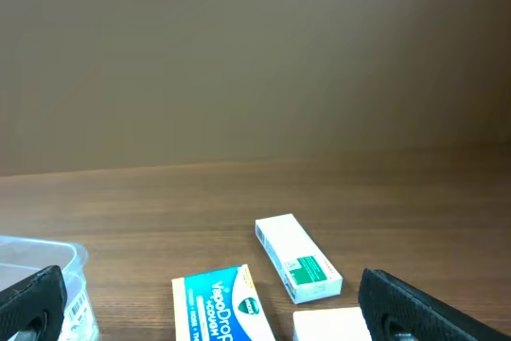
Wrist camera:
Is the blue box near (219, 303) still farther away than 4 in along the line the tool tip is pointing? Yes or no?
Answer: Yes.
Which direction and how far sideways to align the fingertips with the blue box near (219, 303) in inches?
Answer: 0.1 to the left
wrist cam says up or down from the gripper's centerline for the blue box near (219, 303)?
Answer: down
